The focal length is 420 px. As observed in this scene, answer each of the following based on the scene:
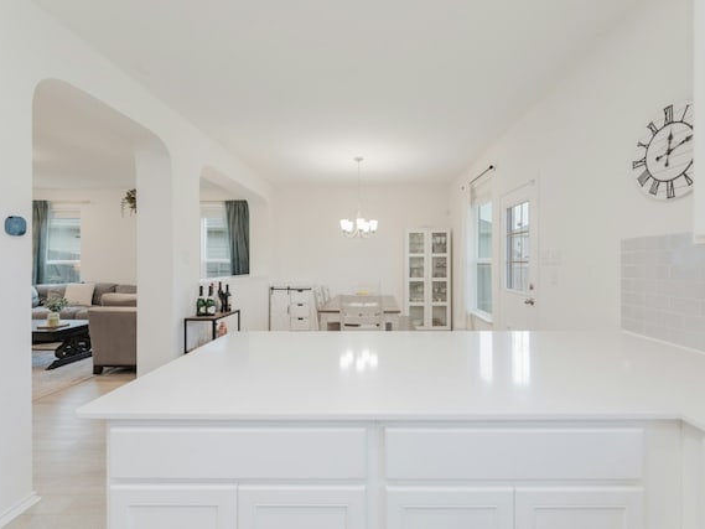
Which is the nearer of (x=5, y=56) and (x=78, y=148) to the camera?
(x=5, y=56)

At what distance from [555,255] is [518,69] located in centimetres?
125

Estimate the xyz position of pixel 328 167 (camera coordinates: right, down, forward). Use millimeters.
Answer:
(-317, -1287, 5630)

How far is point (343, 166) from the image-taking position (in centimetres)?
555

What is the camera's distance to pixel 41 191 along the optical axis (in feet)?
23.8

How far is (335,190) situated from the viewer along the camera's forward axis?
7.00 metres

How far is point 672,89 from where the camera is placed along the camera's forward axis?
1.83 metres

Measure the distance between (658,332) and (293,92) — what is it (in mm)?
2668

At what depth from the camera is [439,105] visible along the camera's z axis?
11.1 ft

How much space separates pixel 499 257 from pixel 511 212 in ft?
1.54

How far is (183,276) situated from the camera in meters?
3.70

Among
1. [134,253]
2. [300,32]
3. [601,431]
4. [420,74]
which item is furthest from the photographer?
[134,253]

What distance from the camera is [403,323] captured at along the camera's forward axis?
5245mm

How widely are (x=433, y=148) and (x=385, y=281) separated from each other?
2.81m

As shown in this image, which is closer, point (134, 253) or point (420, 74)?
point (420, 74)

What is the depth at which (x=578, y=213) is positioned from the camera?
2.62 metres

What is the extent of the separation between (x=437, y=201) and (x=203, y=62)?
4960 mm

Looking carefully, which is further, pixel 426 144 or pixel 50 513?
pixel 426 144

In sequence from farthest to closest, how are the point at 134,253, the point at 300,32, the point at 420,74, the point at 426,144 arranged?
the point at 134,253, the point at 426,144, the point at 420,74, the point at 300,32

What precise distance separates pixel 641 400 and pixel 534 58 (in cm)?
226

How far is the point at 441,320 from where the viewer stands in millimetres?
6754

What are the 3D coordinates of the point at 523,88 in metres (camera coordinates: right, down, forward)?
(1.22, -1.26, 3.03)

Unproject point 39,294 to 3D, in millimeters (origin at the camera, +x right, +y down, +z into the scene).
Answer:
(-5072, 481, 6785)
